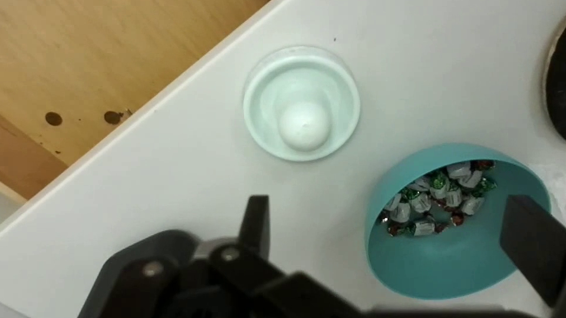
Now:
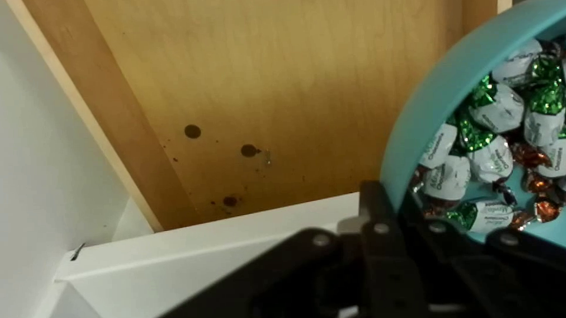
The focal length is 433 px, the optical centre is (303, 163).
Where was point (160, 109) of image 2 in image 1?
[14, 108]
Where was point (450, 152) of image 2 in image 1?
moved
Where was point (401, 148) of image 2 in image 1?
moved
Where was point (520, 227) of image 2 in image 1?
moved
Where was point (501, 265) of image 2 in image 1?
on the gripper
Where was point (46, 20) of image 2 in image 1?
out of view
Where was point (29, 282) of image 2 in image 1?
out of view
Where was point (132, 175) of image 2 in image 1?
out of view
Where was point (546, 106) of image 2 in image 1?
moved
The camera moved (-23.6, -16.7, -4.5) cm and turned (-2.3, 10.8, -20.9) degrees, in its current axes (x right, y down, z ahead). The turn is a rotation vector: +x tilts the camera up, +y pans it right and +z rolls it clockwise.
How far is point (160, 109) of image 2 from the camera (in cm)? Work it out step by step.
Match in image 1: (14, 108)
Lens distortion: small
With the camera's turn undone = (14, 108) rotated by (2.3, -10.8, 20.9) degrees = (-73, -53)
Shift in x = -73 - 160 = -233 px
Pixels from centre = -73 - 303 = -376 px
Depth = (focal length * move right - pixels from centre * move ahead) / shift = (433 * (-23.6) - (-376) * (-4.5)) / (-233) = (-10218.8 - 1692) / (-233) = -11910.8 / (-233) = 51.1 cm
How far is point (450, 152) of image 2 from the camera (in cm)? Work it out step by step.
Match in image 1: it moved, so can't triangulate
Depth by eye ~ 18.9 cm
